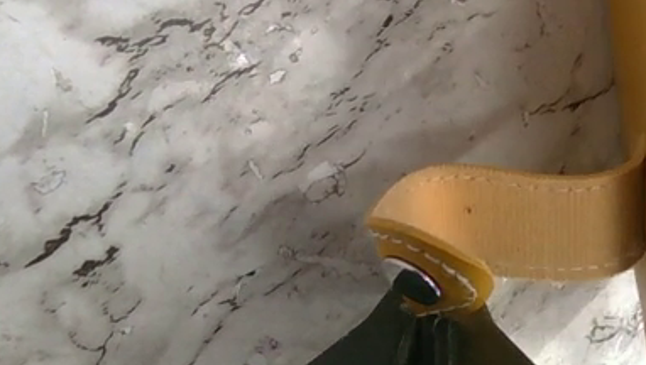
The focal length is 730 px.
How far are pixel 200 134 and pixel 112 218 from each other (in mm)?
18

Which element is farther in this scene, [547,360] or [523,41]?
[547,360]

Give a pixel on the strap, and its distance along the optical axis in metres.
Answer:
[523, 223], 0.126 metres

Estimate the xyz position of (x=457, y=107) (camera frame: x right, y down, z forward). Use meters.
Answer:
(0.027, -0.015, 0.142)

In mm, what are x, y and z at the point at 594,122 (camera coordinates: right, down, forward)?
(63, -14, 162)

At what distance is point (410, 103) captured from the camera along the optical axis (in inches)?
5.39

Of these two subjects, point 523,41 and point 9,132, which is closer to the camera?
point 9,132

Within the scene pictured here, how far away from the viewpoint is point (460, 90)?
0.141 m

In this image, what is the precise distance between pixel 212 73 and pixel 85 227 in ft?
0.097

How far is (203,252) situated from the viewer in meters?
0.127

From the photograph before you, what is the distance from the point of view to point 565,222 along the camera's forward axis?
0.125 m

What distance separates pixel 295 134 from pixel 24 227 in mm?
42

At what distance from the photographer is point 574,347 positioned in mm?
185

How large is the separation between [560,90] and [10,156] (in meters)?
0.105

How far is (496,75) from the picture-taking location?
5.69 inches

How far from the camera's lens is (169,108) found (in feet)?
0.384

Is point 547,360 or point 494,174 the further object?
point 547,360

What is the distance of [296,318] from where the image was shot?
14.0 cm
